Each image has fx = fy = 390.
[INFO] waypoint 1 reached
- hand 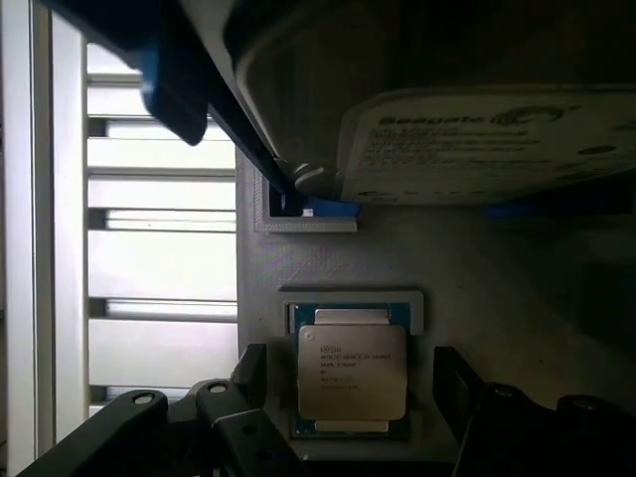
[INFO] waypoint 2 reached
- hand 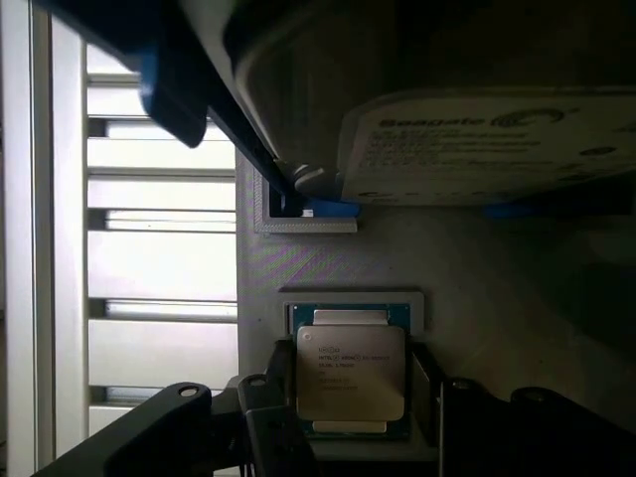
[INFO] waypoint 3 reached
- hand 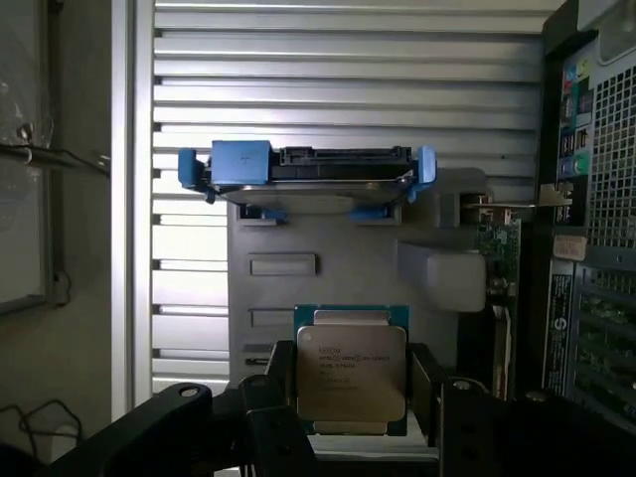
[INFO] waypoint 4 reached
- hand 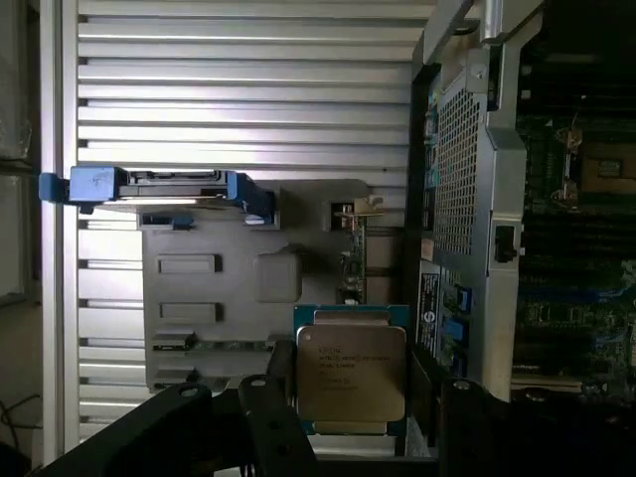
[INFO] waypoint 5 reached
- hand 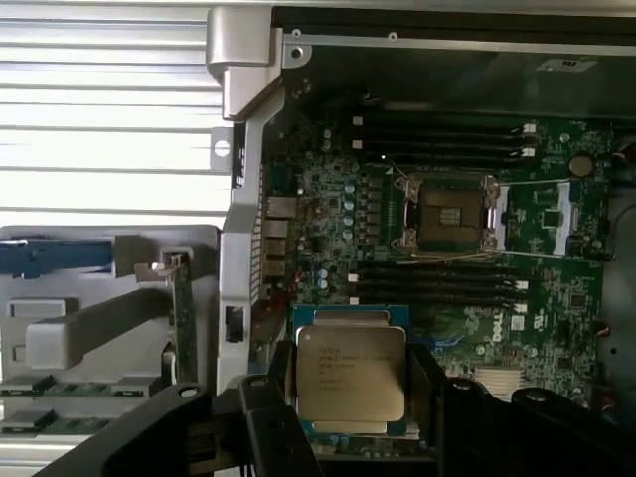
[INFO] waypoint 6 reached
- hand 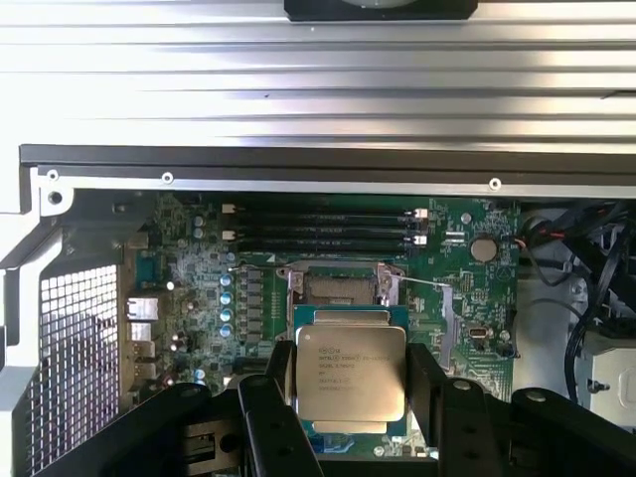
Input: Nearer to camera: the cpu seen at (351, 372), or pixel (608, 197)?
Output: I'd say the cpu seen at (351, 372).
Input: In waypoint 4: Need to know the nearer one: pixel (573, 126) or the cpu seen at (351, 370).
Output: The cpu seen at (351, 370) is nearer.
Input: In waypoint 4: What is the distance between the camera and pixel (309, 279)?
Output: It's roughly 0.371 m from the lens.
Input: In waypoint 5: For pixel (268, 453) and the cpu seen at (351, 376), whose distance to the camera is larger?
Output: The cpu seen at (351, 376) lies farther out.
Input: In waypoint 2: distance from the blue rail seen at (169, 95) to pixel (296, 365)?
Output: Roughly 0.127 m.
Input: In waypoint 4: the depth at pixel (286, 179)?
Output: The camera is 0.379 m from pixel (286, 179).
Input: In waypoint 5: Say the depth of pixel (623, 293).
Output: 0.357 m, roughly.
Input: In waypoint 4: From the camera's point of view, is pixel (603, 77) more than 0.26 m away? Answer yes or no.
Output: Yes.
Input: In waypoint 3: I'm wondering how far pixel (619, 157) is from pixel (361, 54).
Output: About 0.205 m apart.
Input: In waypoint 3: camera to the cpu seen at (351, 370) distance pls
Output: Around 0.134 m.
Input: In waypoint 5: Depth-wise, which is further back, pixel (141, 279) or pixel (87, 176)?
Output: Pixel (87, 176), it's more distant.
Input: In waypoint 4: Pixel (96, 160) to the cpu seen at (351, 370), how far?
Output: About 0.360 m apart.
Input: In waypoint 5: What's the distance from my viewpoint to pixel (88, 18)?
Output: The camera is 0.378 m from pixel (88, 18).
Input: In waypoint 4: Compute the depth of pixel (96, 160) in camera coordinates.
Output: Maybe 0.382 m.
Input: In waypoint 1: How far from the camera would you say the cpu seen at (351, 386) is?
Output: Somewhere near 0.149 m.
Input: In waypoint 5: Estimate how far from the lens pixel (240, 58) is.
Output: That's 0.205 m.
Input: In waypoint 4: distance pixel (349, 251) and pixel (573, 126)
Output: Around 0.232 m.
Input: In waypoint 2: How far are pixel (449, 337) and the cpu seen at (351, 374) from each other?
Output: Approximately 0.045 m.
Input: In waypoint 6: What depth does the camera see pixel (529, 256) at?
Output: The camera is 0.322 m from pixel (529, 256).
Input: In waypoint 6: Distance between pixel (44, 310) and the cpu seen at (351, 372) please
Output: Around 0.161 m, point to point.
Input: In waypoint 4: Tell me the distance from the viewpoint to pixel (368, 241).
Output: 0.379 m.
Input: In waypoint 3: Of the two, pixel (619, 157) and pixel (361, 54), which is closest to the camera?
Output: pixel (619, 157)
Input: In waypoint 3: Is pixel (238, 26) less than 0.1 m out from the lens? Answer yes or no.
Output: No.
